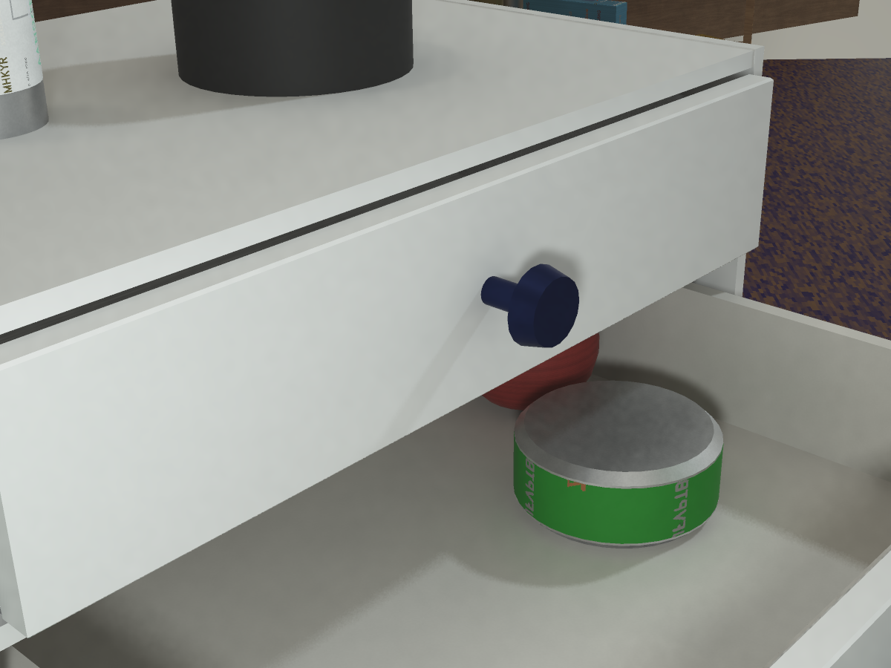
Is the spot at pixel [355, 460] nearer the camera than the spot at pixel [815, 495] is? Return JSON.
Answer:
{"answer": true}
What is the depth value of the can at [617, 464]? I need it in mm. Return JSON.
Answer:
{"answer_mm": 500}
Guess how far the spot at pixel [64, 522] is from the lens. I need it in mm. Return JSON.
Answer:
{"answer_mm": 328}
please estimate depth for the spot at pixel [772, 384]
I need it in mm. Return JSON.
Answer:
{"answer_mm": 577}
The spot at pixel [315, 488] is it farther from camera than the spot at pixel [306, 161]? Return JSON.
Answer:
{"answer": true}
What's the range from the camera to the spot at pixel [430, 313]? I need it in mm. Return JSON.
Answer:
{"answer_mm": 414}
